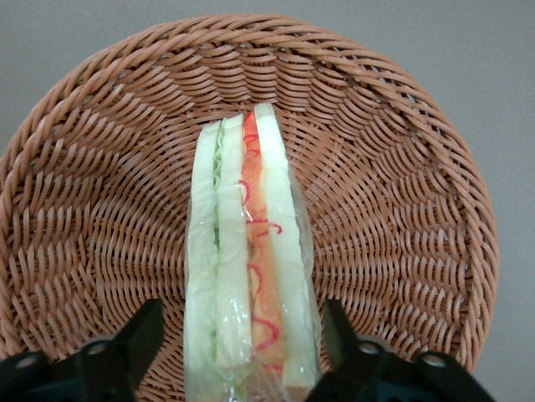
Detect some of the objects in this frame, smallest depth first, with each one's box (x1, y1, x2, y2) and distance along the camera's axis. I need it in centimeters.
1. wrapped sandwich: [184, 104, 320, 402]; 11.3 cm
2. brown wicker basket: [0, 15, 498, 400]; 21.5 cm

